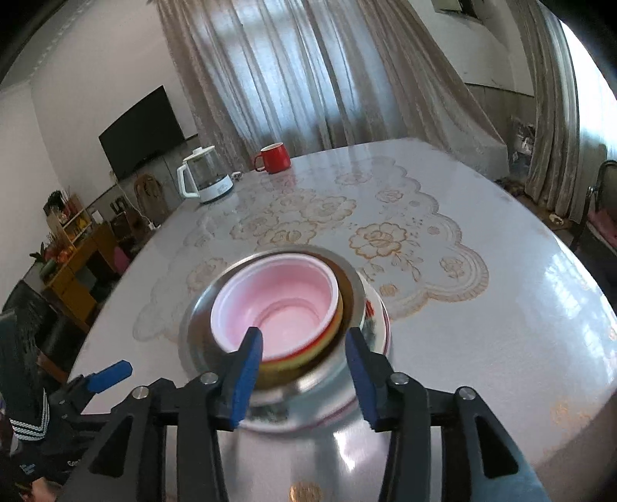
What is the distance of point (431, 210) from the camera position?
1.190 ft

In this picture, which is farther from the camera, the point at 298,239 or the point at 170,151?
the point at 170,151

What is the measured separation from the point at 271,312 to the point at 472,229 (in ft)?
1.058

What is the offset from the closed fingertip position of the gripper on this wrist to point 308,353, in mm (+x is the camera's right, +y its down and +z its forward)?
(3, 24, 33)

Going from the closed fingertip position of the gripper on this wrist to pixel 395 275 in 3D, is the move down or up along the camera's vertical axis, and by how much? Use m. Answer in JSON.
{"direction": "up", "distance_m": 0.029}

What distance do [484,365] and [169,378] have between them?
0.360m

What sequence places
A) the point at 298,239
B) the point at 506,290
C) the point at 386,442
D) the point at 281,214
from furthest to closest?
the point at 281,214
the point at 298,239
the point at 506,290
the point at 386,442

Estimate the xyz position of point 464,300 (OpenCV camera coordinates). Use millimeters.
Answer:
(184, 36, 223)

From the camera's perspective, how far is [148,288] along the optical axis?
1.412ft

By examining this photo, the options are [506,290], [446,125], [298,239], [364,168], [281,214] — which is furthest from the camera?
[446,125]

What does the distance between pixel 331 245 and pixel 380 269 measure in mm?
95

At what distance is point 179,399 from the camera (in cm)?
6.4

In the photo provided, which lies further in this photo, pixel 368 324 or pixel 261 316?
pixel 261 316

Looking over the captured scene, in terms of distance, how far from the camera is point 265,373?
0.527 ft

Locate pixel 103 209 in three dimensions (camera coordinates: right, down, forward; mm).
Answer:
(-2474, -740, 2090)

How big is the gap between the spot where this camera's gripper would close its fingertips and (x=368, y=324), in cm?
9.2

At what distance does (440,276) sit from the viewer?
0.258 meters

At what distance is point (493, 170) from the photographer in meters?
1.335

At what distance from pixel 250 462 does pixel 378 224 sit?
0.370 meters

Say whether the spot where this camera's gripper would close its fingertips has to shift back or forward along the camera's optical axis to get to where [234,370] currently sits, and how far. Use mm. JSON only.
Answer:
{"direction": "back", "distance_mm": 45}

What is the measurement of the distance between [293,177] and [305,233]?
0.330m

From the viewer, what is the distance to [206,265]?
1.399 ft

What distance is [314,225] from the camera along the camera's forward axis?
420 millimetres

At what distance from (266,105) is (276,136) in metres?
0.270

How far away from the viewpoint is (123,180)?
1.900 m

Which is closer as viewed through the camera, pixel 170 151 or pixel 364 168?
pixel 364 168

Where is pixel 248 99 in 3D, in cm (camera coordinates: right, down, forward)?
(-42.3, -132.0, 146.3)
